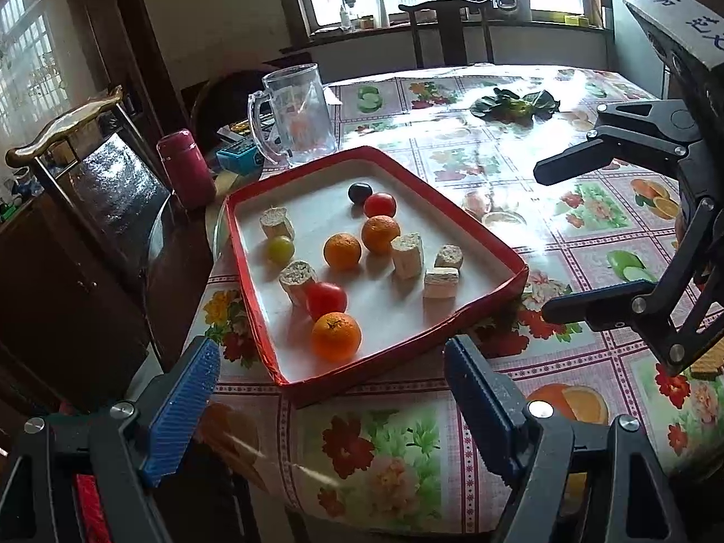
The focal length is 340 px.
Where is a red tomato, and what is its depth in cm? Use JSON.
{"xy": [327, 298], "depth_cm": 25.8}
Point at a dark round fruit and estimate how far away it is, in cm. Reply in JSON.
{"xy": [358, 192], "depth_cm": 38.2}
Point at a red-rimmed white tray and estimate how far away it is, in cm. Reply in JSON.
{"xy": [401, 325], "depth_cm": 25.3}
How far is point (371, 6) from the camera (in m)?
1.490
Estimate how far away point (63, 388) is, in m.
0.822
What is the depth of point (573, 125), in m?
0.454
